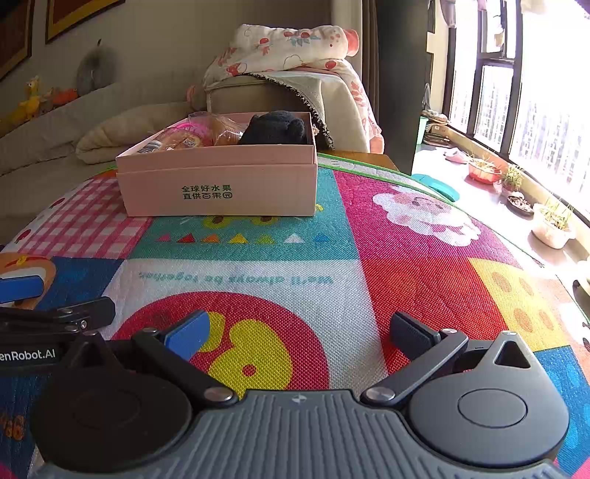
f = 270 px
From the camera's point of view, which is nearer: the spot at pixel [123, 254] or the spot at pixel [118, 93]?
the spot at pixel [123, 254]
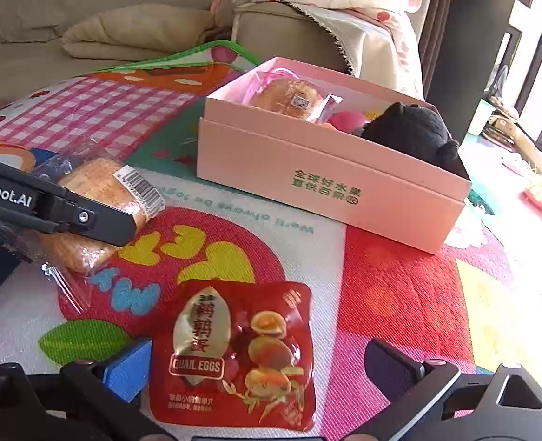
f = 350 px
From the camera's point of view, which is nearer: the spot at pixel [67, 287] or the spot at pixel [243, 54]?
the spot at pixel [67, 287]
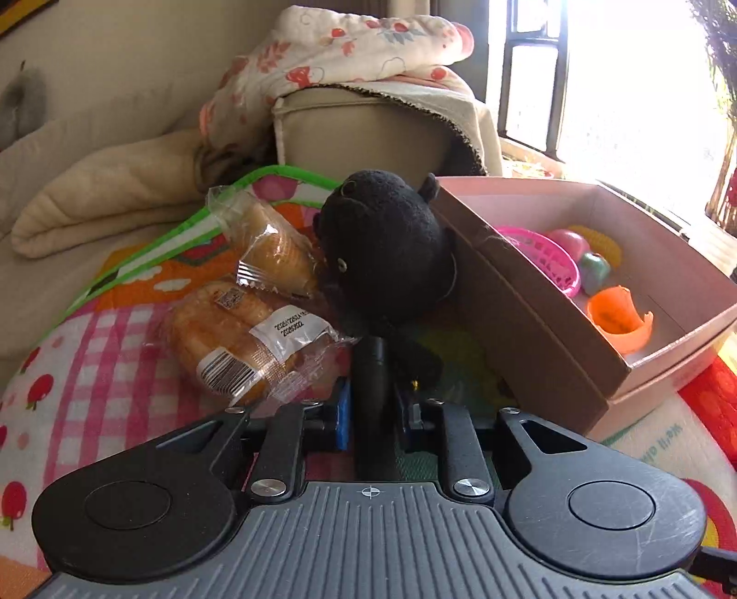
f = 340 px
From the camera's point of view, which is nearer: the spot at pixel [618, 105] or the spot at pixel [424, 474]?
the spot at pixel [424, 474]
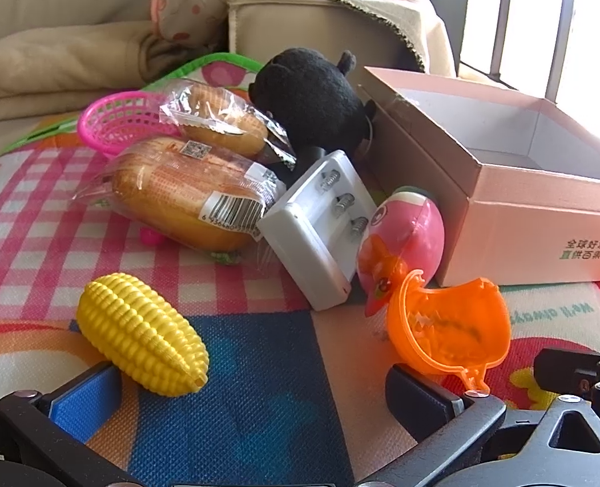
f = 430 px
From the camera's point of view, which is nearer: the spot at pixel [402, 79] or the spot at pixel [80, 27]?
the spot at pixel [402, 79]
